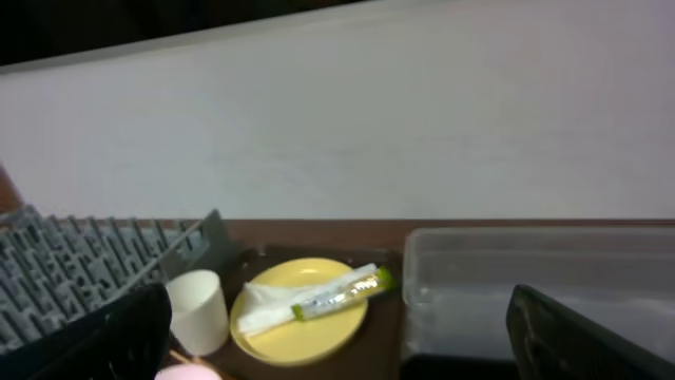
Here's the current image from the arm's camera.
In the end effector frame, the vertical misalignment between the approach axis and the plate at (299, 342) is 27.6 cm down.
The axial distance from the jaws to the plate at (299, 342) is 23.2 cm.
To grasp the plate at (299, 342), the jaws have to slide left.
